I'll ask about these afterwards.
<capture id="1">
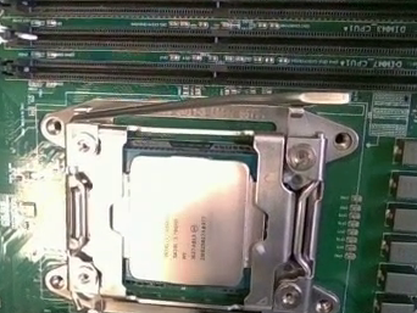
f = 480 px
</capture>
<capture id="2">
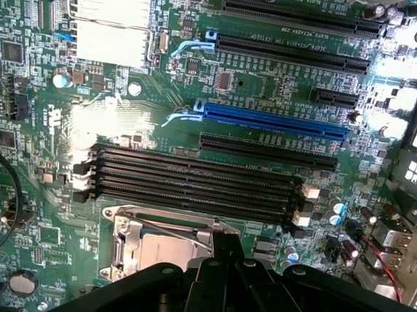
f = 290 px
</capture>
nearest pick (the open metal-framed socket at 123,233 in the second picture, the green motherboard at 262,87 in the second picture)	The green motherboard.
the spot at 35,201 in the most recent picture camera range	20.6cm.
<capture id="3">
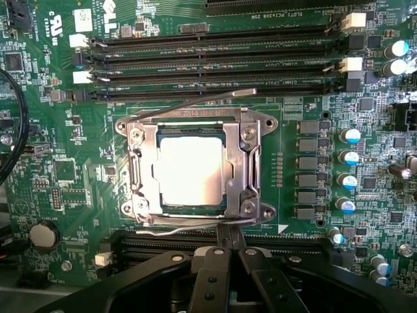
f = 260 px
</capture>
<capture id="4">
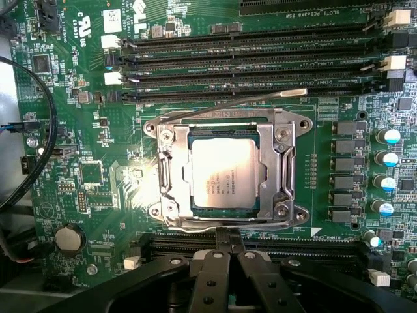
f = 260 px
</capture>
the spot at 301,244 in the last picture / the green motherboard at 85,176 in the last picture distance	14.9cm.
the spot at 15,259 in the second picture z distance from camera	22.4cm.
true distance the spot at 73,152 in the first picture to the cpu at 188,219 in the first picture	4.4cm.
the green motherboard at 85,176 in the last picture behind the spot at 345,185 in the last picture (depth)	3.3cm.
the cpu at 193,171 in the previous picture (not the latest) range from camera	15.7cm.
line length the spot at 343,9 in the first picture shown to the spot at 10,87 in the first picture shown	10.9cm.
